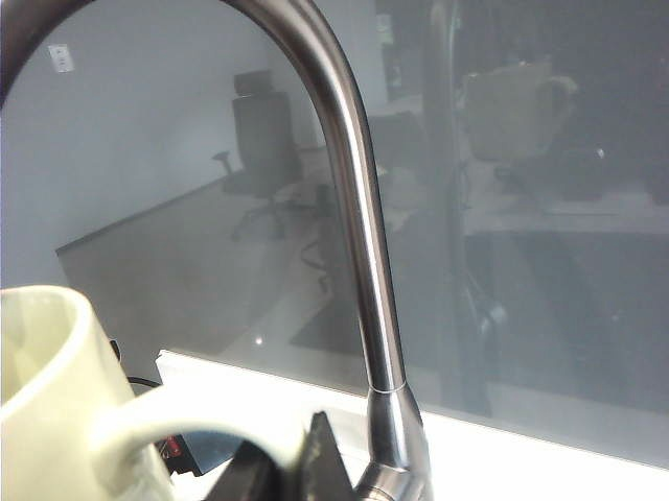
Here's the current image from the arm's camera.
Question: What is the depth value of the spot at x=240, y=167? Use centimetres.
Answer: about 38.4 centimetres

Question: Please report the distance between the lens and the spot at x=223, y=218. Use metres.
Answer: about 0.418 metres

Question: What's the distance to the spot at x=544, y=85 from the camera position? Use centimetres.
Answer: about 25.8 centimetres

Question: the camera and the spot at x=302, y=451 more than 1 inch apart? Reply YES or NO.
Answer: YES

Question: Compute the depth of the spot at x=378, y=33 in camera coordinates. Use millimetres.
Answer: about 287 millimetres

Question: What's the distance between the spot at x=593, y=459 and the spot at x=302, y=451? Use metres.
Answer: about 0.329 metres

